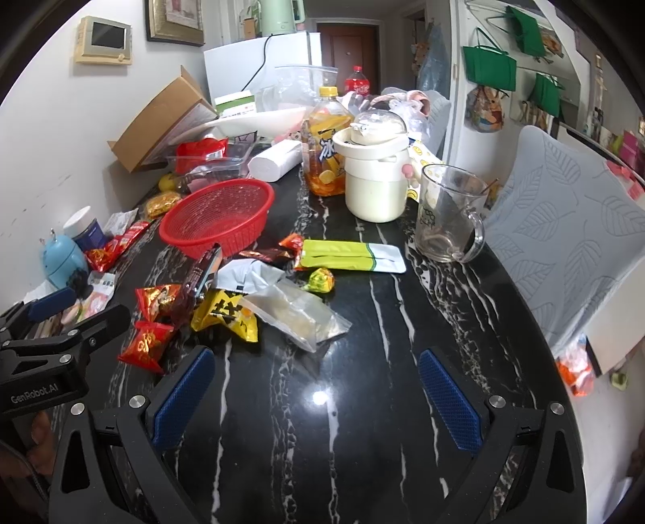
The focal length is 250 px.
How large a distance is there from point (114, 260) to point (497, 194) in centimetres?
211.2

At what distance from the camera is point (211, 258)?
0.27 meters

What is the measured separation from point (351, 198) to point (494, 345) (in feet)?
0.91

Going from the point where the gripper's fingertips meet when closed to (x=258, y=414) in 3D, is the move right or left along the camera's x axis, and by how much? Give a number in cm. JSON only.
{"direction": "left", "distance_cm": 5.1}

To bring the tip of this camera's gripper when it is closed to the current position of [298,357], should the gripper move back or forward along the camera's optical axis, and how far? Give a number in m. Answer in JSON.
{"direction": "forward", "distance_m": 0.094}

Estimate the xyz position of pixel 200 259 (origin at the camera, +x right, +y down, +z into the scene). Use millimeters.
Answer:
(-134, -18, 263)

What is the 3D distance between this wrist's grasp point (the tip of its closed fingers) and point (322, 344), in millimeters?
107

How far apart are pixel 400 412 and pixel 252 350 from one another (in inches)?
5.87

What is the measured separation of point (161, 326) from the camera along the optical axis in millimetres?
227

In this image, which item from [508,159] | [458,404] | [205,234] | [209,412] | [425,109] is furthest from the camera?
[508,159]

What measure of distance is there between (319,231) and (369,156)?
13.3cm

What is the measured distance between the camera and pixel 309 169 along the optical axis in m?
0.41

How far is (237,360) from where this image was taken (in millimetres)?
222

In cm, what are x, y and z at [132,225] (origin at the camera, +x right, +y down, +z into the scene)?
(-40.6, -10.9, 42.8)

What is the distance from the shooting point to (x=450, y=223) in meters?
0.25

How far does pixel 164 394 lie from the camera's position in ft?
0.22

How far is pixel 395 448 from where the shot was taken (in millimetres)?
156

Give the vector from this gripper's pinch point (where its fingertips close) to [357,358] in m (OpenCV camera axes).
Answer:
(0.036, 0.041, 0.089)

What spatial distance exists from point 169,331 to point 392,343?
232 mm

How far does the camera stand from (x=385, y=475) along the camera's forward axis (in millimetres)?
141

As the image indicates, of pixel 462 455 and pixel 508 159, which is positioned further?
pixel 508 159

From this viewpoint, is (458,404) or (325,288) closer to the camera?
(458,404)

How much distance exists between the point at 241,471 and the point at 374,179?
0.35 meters

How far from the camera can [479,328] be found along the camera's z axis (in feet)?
0.74

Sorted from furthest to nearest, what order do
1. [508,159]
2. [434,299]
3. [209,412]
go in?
[508,159]
[434,299]
[209,412]

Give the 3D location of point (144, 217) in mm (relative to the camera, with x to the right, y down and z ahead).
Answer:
(-370, -124, 431)

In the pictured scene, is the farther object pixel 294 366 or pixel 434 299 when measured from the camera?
pixel 434 299
